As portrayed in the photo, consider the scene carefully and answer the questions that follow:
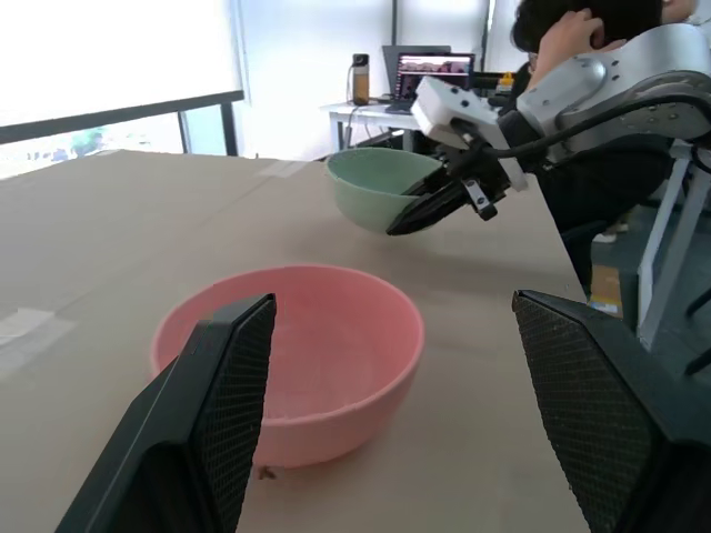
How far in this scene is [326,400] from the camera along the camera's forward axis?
24.9 cm

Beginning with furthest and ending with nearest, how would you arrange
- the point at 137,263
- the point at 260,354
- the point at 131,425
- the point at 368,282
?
the point at 137,263 → the point at 368,282 → the point at 260,354 → the point at 131,425

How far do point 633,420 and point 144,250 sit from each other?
46.8 cm

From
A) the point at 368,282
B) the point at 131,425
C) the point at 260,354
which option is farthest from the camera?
the point at 368,282

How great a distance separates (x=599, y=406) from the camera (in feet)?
0.23

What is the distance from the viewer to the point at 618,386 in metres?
0.06

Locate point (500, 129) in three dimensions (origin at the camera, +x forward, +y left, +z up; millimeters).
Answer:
(339, -113, 109)

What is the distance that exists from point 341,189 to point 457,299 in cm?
14.0

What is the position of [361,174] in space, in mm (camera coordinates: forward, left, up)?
(479, -6, 103)

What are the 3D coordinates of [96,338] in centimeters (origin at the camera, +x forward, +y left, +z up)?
(32.3, 19.3, -5.2)

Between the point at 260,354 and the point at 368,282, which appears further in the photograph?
the point at 368,282

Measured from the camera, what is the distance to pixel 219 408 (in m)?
0.07

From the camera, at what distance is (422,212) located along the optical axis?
0.38 metres

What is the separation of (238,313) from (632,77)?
0.34 metres

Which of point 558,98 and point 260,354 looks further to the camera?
point 558,98

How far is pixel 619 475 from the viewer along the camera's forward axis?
2.55 inches

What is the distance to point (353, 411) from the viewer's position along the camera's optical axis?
17.6 cm

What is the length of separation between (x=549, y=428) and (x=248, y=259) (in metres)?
0.38

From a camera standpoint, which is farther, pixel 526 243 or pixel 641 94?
pixel 526 243

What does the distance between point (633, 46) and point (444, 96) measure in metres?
0.14

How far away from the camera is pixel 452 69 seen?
1.52 m

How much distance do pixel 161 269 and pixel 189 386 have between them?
38.3 cm

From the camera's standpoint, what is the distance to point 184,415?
0.06 meters
